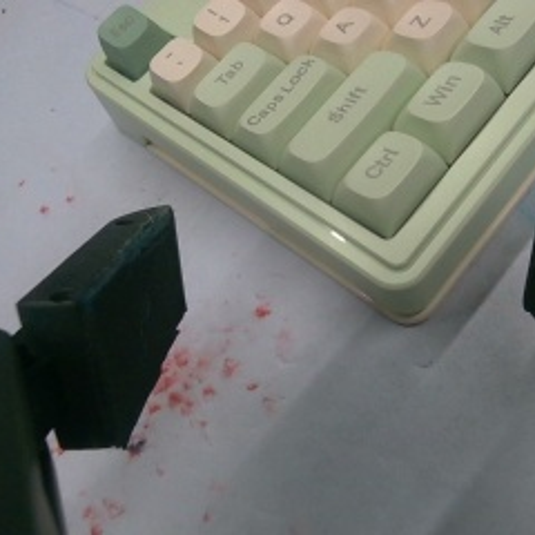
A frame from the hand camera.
Please tell me the depth of the keyboard as seen from the camera.
(a) 11.6 cm
(b) 5.4 cm
(c) 2.5 cm
(d) 24.8 cm
(a) 11.6 cm
What's the camera depth reading for the Ctrl key located at (x=384, y=188)?
(a) 18.9 cm
(b) 59.3 cm
(c) 10.6 cm
(d) 33.5 cm
(c) 10.6 cm
Does the Ctrl key located at (x=384, y=188) have a width larger than 1 cm?
(a) Yes
(b) No
(a) Yes
how far is the Ctrl key located at (x=384, y=188) from the keyboard located at (x=366, y=117) in real life
(a) 2.1 cm
(b) 1.1 cm
(a) 2.1 cm
